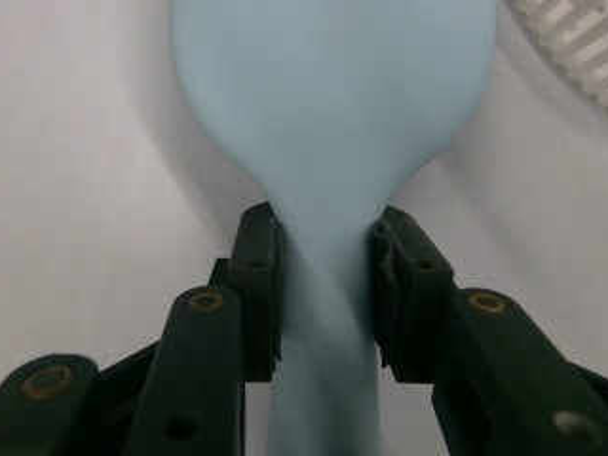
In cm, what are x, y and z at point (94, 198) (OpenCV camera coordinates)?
(-5.9, -0.8, 11.3)

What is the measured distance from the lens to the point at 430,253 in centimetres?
7.6

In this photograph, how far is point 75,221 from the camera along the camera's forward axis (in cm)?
11.2

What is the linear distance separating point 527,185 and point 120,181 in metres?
0.118

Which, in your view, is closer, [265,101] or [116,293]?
[265,101]

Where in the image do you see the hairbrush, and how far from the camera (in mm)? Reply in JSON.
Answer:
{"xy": [335, 105], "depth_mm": 70}

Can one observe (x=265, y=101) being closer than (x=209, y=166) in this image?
Yes

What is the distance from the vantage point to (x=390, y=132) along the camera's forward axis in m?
0.074

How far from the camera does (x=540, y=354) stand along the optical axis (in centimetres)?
5.9

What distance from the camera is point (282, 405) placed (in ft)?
0.313

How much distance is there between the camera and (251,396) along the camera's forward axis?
3.82 inches

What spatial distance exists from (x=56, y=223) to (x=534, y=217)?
0.450ft

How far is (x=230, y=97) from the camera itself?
7.0 cm

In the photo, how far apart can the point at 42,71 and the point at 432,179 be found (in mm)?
117

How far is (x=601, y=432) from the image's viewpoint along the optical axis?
46mm

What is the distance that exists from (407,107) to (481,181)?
0.061 metres

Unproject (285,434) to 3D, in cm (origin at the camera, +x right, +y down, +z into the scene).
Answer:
(-0.4, 4.8, 9.7)

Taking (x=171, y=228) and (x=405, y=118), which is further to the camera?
(x=171, y=228)
